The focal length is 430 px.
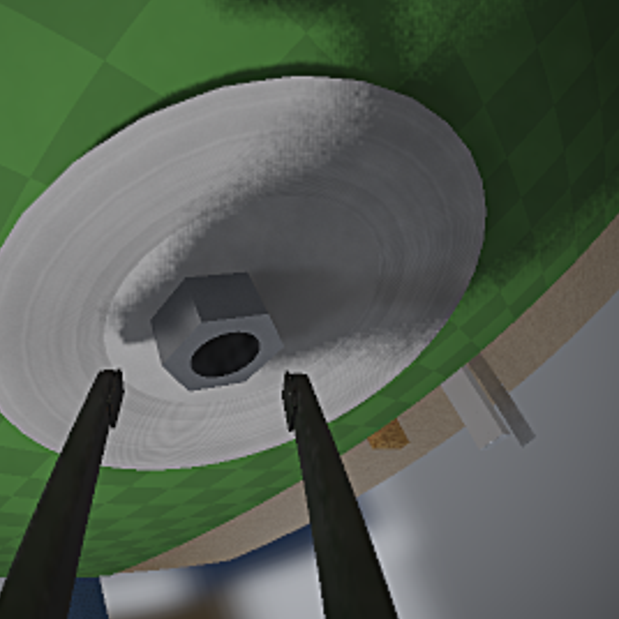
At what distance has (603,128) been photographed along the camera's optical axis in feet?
0.636

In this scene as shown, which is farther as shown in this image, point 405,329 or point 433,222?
point 405,329

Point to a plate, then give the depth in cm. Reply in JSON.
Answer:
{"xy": [264, 204], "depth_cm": 12.8}

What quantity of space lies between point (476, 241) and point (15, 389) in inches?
7.32

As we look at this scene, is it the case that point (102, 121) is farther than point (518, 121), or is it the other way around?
point (518, 121)

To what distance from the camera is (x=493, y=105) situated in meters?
0.145

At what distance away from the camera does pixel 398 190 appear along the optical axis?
140 millimetres

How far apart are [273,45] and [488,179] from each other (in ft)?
0.397

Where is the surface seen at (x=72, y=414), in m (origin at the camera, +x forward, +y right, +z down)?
(0.149, -0.093, 0.044)

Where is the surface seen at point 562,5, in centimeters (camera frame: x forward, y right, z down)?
(12.2, 11.1, -11.5)

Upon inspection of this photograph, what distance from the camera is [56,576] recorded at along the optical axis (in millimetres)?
60

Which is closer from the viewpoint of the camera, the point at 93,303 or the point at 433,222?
the point at 93,303

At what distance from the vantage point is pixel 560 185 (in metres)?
0.212

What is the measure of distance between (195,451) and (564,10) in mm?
270

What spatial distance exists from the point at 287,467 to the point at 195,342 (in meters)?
0.252

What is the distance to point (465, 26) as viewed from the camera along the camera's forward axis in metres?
0.114

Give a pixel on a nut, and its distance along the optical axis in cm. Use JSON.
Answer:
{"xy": [206, 317], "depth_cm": 12.6}

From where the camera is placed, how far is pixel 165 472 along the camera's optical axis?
25.9 centimetres

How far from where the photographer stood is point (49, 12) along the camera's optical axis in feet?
0.209
